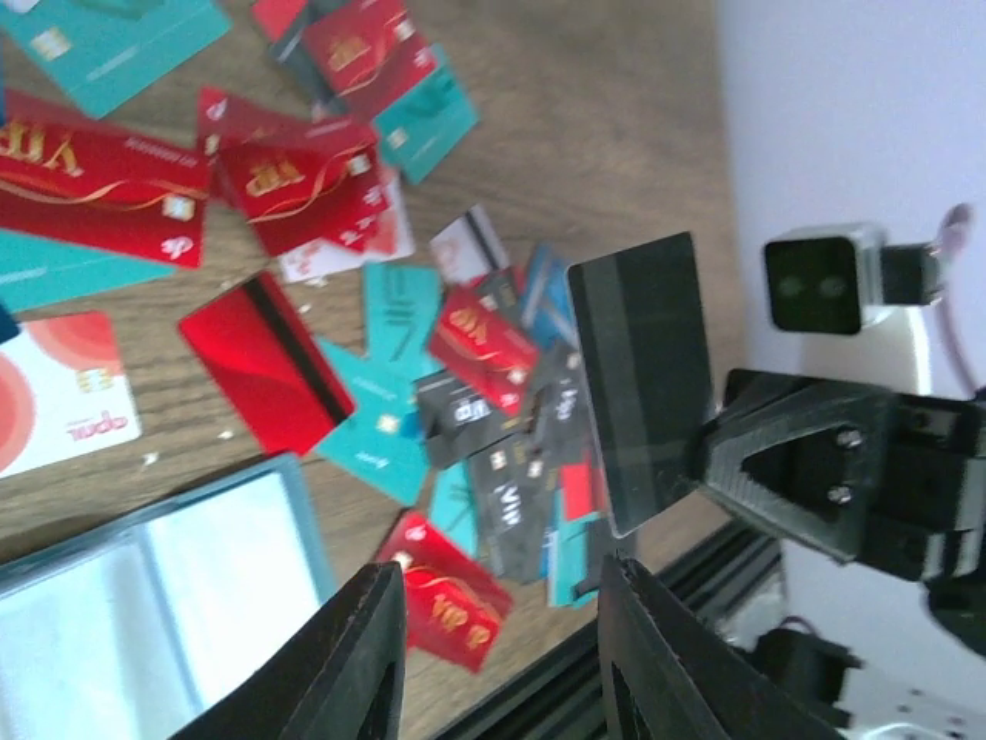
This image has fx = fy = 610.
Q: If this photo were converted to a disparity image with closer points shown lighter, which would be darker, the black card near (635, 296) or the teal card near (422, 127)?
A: the teal card
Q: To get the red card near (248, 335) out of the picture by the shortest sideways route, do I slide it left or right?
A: left
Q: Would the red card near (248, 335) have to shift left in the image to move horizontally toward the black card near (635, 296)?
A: no
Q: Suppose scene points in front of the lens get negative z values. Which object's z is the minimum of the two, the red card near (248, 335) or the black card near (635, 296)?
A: the red card
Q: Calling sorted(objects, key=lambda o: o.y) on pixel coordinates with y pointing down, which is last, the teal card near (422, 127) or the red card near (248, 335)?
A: the red card
